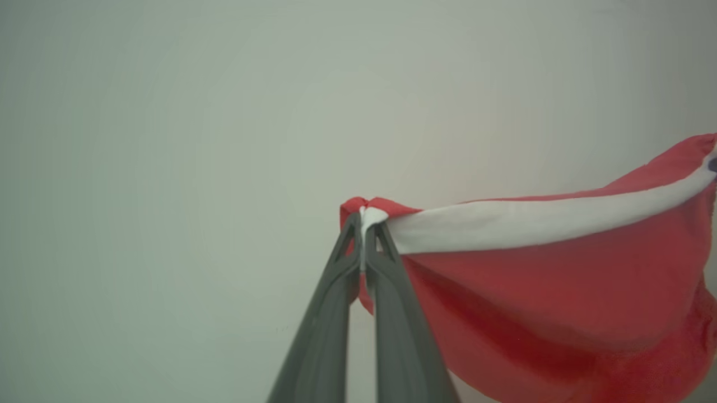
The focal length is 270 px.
What's the depth to the spot at <85, 323>, in centimetres? Format: JSON
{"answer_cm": 27.9}

Assess if the spot at <410, 69> is at a larger distance from the camera than the spot at <66, 330>. Format: JSON
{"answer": true}

Determine whether the spot at <219, 284> is located at a distance greater than 20 centimetres from the camera. Format: JSON
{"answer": true}

Camera-to-spot at <262, 168> range, in centimetres? Format: JSON
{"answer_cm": 39.8}

